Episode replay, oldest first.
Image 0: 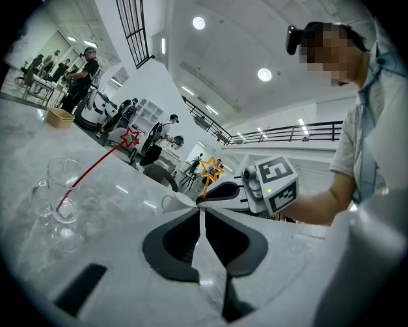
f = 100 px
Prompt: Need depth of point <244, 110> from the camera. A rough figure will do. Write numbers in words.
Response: Seventeen feet.

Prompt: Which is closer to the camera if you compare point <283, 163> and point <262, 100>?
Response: Point <283, 163>.

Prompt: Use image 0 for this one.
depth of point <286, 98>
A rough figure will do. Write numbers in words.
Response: Ten feet.

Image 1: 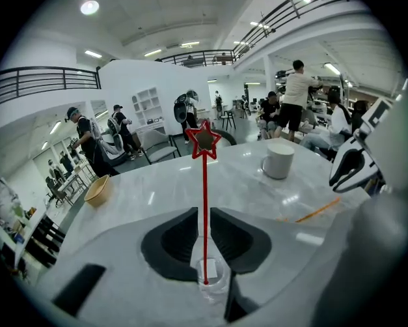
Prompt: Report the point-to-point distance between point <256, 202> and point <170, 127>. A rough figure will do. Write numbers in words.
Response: Twelve feet.

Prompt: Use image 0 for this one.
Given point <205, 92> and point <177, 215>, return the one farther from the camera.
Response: Point <205, 92>.

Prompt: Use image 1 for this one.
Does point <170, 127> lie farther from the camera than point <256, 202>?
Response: Yep.

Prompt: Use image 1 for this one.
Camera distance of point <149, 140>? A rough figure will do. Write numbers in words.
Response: Five feet.

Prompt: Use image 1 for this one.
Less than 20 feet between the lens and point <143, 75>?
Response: Yep.

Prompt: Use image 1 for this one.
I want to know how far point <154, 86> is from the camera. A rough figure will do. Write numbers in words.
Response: Eight feet.

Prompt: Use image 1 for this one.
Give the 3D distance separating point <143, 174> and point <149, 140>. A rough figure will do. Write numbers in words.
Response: Four feet.

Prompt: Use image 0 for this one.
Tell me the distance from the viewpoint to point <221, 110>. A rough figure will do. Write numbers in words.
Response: Nineteen feet.

